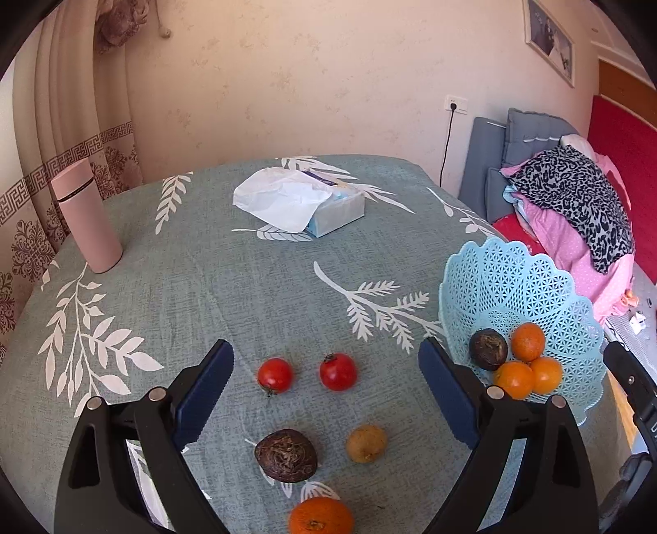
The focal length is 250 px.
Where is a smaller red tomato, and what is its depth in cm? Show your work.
Pixel: (338, 373)
Edge pixels: (319, 371), (357, 371)
Span in pixels = 357 - 319 = 38 px
Physical span ~ 2.8 cm
Distance = focal length * physical span / span in pixels = 250 * 2.8 / 38 = 18.4 cm
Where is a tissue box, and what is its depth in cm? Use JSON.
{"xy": [345, 206], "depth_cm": 32.2}
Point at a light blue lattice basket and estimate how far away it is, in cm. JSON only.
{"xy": [496, 286], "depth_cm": 24.3}
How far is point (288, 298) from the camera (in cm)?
25.1
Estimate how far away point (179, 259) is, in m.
0.28
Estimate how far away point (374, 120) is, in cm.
99.4
